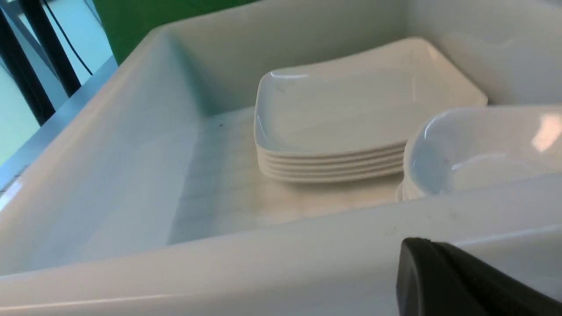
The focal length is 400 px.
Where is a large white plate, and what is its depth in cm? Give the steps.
Location: (344, 105)
Edge pixels: (254, 127), (464, 76)
Size in the image = √((464 - 254)² + (127 - 76)²) = 216 px
Physical size ≈ 23.0 cm
Depth = focal length · physical size / size in the image = 400 · 23.0 / 216 = 42.6 cm
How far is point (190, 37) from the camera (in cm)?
56.7
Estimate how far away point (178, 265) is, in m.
0.154
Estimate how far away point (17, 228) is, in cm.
23.0
